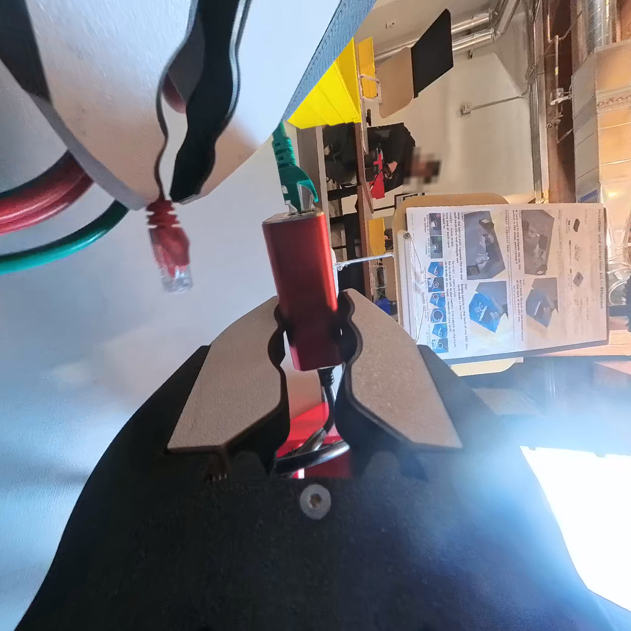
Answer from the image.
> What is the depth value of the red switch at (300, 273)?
around 9.9cm
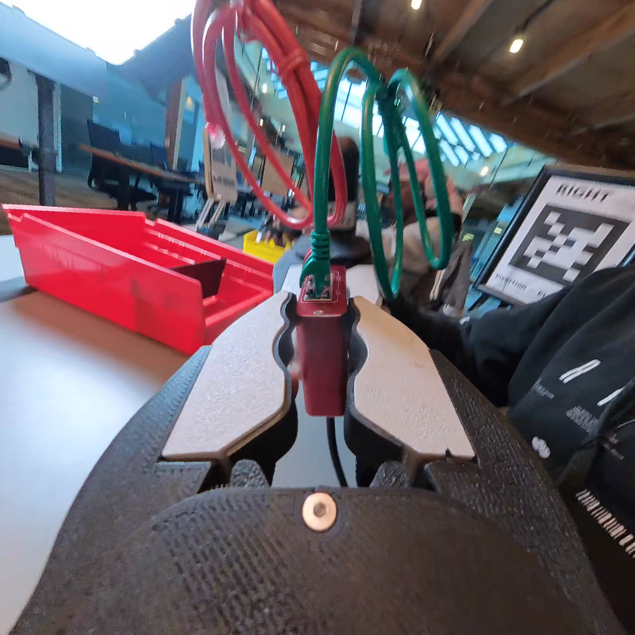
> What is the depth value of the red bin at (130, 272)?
around 33.4cm
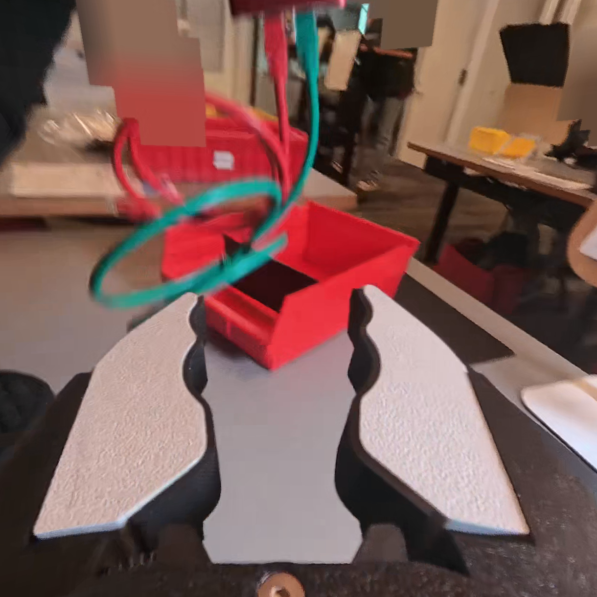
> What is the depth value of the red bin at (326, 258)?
around 68.6cm
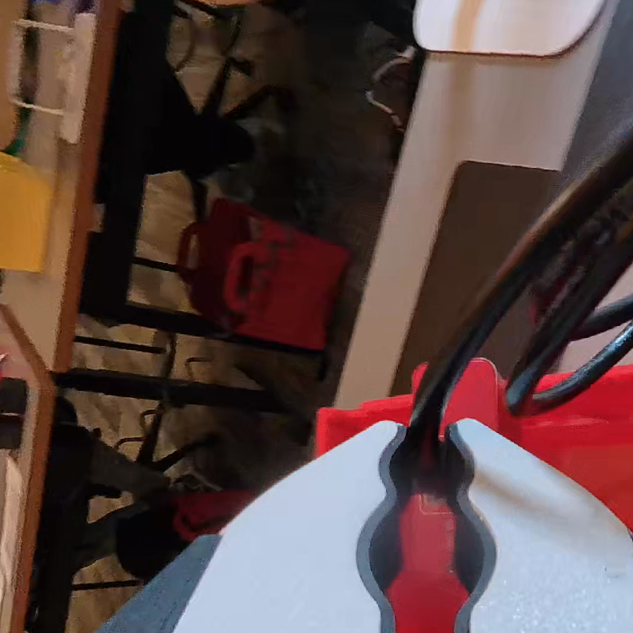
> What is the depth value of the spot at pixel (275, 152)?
around 231.5cm
